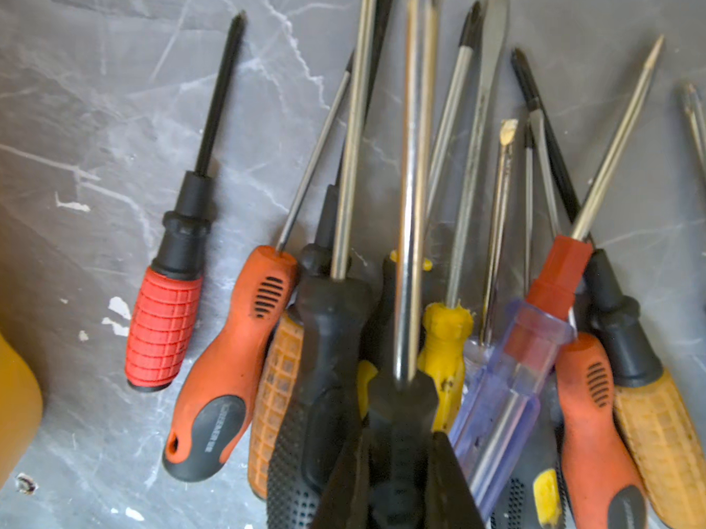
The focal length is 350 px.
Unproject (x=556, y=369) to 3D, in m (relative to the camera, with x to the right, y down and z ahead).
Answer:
(0.070, 0.033, 0.116)

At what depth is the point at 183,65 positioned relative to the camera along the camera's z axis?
12.0 cm

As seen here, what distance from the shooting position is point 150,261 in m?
0.141

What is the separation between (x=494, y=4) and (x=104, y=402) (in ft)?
0.670

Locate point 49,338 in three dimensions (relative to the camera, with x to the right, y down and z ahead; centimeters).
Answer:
(-12.3, 2.8, 15.8)

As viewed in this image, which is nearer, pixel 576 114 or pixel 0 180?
pixel 576 114

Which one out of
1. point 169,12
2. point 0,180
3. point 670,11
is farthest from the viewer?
point 0,180

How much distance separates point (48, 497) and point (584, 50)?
0.914ft

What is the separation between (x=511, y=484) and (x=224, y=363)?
0.104 m

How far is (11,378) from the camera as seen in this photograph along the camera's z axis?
0.470 ft

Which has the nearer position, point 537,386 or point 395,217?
point 537,386

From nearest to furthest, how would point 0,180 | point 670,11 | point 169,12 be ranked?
point 670,11, point 169,12, point 0,180

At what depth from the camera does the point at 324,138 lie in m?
0.118

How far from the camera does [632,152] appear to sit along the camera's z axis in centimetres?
10.5

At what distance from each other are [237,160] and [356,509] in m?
0.104

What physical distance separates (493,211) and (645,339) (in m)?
0.063

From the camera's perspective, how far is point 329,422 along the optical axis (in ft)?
0.325

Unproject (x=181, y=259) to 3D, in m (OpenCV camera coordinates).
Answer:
(-0.057, -0.002, 0.126)

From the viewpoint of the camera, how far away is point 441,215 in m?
0.119

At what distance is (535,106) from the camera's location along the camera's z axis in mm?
104

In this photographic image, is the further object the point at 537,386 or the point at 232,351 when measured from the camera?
the point at 232,351

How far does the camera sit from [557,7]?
9.8 cm

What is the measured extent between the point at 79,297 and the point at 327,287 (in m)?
0.111
